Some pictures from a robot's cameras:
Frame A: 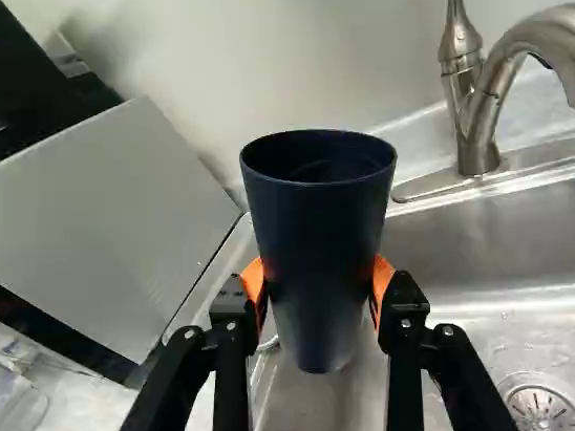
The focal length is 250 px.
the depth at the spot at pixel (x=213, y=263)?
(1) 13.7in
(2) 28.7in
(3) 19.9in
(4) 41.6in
(3) 19.9in
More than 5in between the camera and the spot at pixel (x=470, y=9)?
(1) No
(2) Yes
(2) Yes
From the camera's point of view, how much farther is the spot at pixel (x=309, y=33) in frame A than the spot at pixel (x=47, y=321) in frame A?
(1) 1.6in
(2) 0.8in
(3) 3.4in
(3) 3.4in
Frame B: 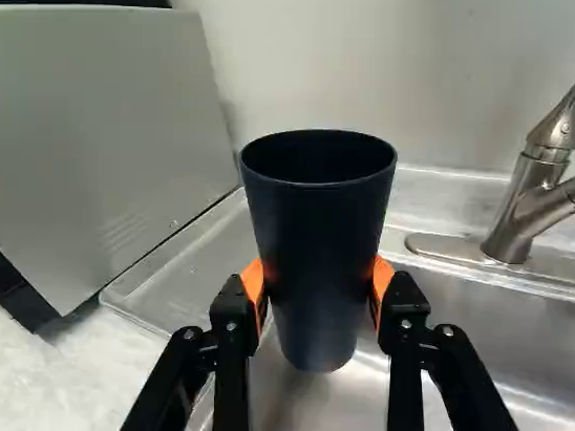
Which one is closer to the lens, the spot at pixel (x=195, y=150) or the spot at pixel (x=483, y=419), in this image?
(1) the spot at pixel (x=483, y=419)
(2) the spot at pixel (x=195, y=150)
(1) the spot at pixel (x=483, y=419)
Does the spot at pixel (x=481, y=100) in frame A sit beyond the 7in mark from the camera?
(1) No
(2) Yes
(2) Yes
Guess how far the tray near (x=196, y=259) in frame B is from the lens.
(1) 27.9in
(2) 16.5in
(2) 16.5in
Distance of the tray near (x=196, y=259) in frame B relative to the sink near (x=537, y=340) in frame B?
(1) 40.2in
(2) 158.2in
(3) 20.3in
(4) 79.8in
(3) 20.3in
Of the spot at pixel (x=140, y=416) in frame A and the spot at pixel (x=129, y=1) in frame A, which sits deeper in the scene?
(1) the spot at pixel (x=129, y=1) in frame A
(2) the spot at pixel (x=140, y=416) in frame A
(1) the spot at pixel (x=129, y=1) in frame A
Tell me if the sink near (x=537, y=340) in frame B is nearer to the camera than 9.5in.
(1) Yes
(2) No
(2) No
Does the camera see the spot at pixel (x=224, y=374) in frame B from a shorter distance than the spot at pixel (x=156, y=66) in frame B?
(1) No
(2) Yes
(2) Yes
